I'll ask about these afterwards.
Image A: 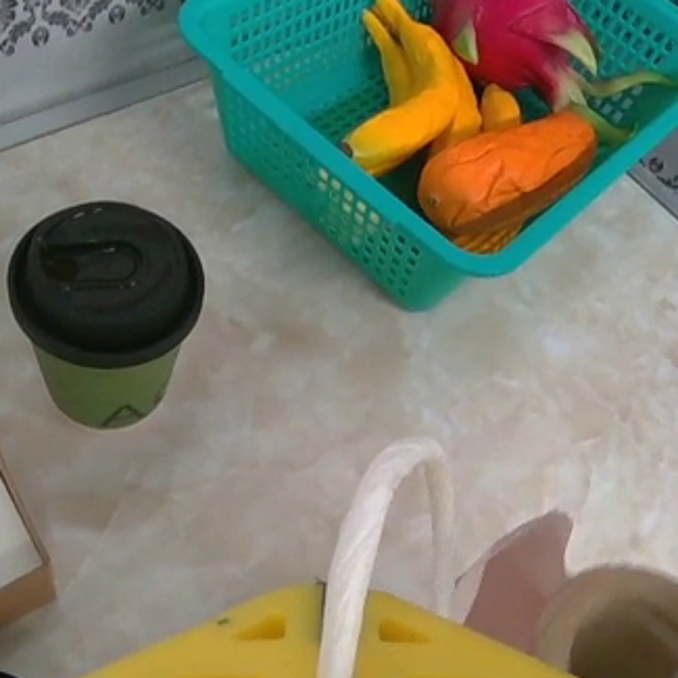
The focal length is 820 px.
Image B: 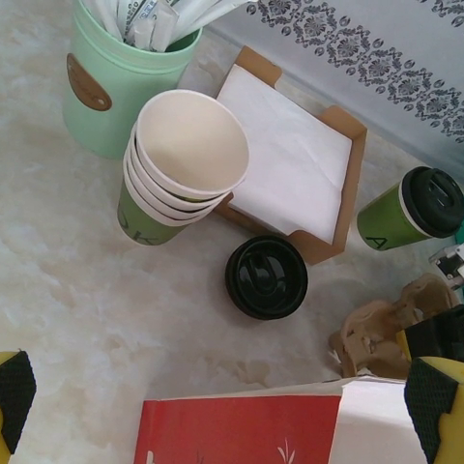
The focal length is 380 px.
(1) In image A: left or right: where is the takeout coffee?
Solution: Left.
